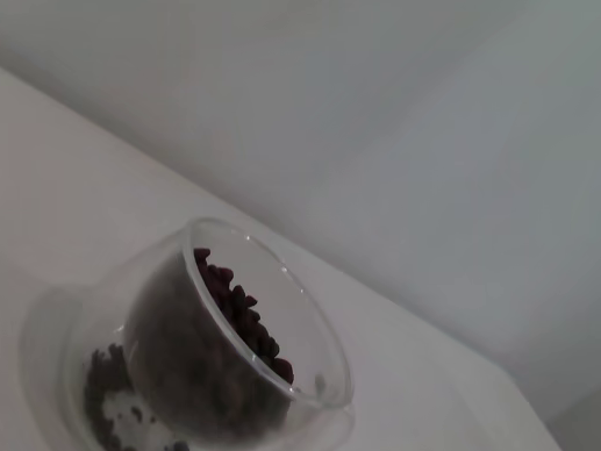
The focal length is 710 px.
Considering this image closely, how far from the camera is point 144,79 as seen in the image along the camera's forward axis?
0.459 m

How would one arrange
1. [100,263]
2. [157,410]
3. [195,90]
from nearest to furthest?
[157,410] < [100,263] < [195,90]

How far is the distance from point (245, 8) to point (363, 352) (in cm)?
26.7

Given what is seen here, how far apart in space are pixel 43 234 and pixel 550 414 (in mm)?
1001

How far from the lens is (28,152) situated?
1.181 ft

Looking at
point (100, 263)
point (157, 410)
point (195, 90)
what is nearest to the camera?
point (157, 410)

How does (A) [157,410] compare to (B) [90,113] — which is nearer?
(A) [157,410]

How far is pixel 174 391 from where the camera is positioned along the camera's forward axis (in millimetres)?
235

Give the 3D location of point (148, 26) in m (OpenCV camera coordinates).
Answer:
(-0.093, -0.122, 0.435)

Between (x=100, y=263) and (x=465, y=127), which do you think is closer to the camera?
(x=100, y=263)

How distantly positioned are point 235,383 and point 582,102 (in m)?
0.528

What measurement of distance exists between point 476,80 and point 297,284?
1.111 ft

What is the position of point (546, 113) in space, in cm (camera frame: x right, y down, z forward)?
(22.1, -10.1, 64.1)

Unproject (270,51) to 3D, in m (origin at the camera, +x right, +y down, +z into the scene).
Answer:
(-0.021, -0.119, 0.484)

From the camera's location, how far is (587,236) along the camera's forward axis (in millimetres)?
809

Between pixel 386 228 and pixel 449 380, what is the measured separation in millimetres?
160

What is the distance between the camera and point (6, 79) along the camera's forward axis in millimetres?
398

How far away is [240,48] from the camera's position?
1.550 ft

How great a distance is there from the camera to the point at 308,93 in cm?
52.1

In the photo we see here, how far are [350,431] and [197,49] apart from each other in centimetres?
25.9

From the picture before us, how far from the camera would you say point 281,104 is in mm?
518

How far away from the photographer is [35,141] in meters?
0.375

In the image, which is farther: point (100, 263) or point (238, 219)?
point (238, 219)
